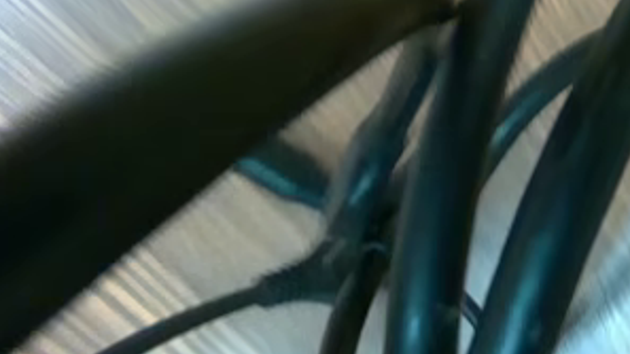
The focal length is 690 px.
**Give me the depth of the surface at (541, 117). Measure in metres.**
Depth: 0.208 m.

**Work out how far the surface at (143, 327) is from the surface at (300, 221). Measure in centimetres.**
Estimated: 6.3 cm.

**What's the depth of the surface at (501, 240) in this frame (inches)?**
The camera is 8.4 in from the surface at (501, 240).

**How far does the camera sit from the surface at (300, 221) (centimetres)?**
Close to 22.4 cm.

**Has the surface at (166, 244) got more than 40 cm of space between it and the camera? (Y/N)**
N

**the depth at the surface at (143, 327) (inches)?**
Roughly 9.4 in from the viewpoint.

